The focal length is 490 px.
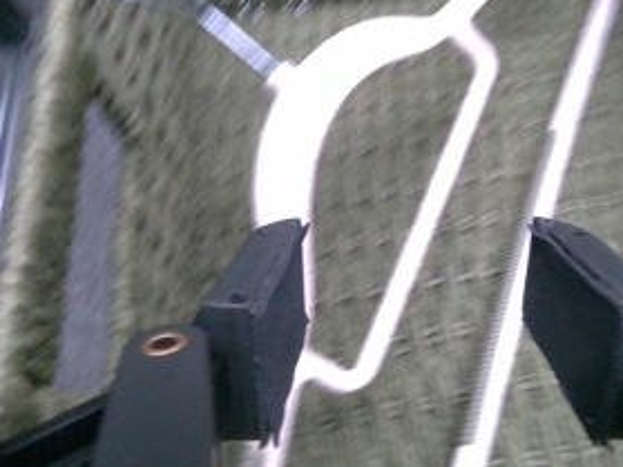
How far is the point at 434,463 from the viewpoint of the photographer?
0.179 metres

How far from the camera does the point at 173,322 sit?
18.2 centimetres

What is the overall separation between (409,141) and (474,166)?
0.034 meters

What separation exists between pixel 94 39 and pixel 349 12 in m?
0.171

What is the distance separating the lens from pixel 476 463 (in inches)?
6.97

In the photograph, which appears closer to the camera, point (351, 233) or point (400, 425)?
point (400, 425)

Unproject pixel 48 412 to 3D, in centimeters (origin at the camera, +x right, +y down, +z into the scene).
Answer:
(-5.2, 3.6, 10.3)

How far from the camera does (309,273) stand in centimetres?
21.4

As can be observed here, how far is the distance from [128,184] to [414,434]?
13.6 centimetres

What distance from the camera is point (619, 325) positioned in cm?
6.5

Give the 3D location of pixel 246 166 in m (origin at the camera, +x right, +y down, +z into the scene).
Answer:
(-0.031, -0.033, 0.240)

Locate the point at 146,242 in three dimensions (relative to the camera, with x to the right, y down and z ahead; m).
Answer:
(-0.053, 0.003, 0.166)

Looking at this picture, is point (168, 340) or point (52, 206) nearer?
point (168, 340)

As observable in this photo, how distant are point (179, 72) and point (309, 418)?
0.163 meters

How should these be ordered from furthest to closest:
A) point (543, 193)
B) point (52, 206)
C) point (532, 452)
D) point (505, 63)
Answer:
point (505, 63) → point (543, 193) → point (532, 452) → point (52, 206)

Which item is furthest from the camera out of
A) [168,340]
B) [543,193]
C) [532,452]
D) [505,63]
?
[505,63]

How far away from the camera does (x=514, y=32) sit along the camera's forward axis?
258mm

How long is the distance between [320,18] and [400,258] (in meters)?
0.149

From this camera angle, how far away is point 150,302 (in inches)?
6.48

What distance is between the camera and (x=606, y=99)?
0.775 ft

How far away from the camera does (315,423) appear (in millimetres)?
191

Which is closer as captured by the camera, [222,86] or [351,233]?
[351,233]

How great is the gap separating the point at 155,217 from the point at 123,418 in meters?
0.126
